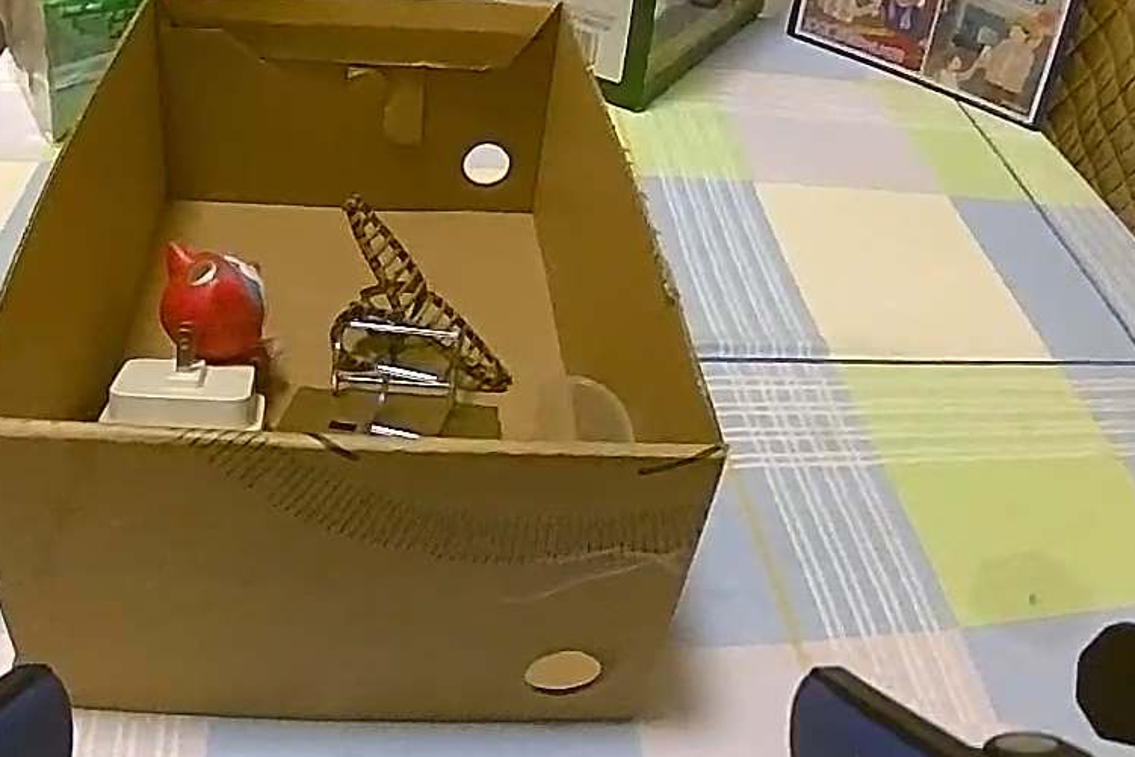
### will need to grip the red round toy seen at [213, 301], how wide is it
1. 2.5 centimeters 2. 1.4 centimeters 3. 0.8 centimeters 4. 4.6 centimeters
4.

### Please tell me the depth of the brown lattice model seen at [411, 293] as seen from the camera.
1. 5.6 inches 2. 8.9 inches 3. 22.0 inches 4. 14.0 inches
3.

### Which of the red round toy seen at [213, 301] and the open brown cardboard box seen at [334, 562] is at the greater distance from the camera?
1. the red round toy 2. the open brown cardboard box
1.

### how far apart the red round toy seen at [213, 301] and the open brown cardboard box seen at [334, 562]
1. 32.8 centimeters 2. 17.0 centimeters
2.

